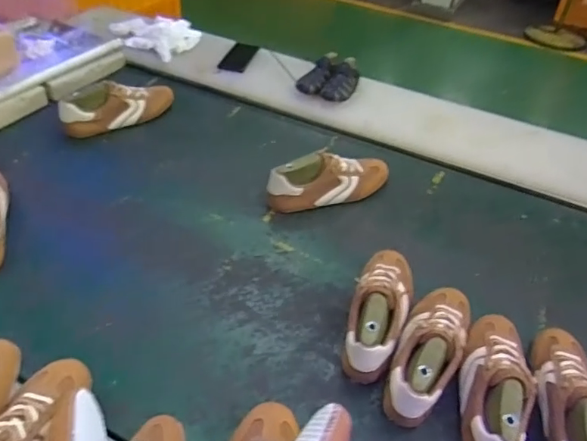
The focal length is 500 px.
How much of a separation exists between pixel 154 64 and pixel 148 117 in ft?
0.834

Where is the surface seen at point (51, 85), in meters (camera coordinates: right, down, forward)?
(-0.605, -0.337, 1.254)

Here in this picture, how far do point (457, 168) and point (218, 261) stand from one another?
0.661 meters

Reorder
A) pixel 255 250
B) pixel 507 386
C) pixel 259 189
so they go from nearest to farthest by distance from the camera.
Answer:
pixel 507 386 → pixel 255 250 → pixel 259 189

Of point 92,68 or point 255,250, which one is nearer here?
point 255,250

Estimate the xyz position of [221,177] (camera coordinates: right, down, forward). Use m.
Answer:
(-0.162, -0.096, 1.126)

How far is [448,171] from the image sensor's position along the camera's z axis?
1195 millimetres

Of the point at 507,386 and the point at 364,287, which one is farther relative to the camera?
the point at 364,287

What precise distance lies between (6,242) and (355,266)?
0.627 meters

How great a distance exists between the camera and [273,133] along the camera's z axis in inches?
49.15

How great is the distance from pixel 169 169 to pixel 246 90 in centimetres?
36.7

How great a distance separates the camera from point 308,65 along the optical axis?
1.373m

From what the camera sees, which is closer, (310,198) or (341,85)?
(310,198)

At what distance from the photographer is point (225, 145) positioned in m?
1.223

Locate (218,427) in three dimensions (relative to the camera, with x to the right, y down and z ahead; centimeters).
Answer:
(-9.8, 27.2, 66.0)

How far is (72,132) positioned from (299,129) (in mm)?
531

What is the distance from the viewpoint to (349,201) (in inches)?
41.18

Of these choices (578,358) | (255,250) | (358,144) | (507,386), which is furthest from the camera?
(358,144)

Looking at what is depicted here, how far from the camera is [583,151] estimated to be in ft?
3.915

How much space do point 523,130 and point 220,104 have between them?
2.512 ft

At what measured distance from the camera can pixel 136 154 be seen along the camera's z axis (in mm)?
1157

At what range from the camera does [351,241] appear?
0.979 m

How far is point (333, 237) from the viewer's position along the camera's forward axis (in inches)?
38.61
